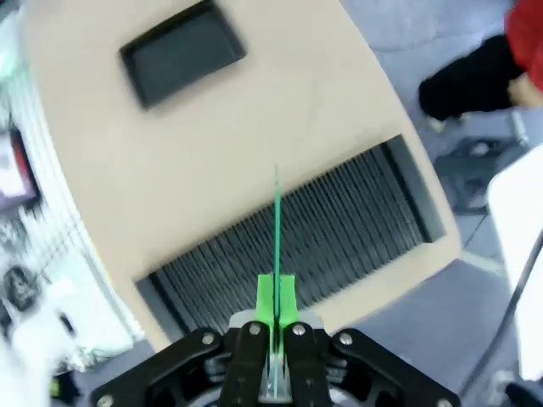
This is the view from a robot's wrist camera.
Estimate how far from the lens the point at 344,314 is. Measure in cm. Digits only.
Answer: 49.0
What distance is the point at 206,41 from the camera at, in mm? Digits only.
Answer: 455
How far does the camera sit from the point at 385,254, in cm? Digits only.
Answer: 46.2
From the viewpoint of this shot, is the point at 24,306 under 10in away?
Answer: No.
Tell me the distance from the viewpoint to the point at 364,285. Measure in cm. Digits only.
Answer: 48.3
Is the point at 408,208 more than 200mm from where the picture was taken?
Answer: Yes.
